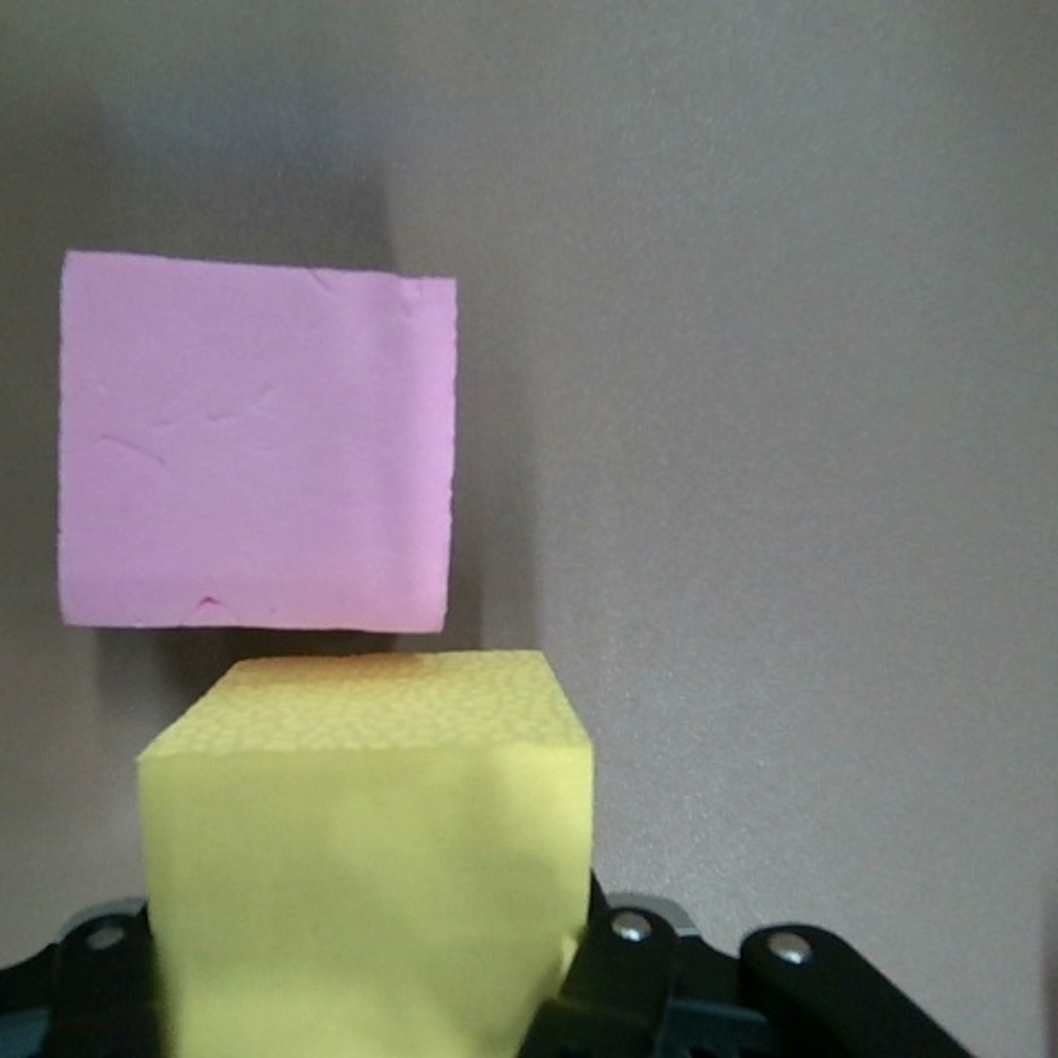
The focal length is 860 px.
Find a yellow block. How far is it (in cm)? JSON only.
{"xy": [369, 825], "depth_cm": 10.8}
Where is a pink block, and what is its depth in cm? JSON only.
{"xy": [256, 430], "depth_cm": 14.0}
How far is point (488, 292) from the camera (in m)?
0.198
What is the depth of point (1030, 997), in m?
0.209
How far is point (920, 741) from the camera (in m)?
0.205
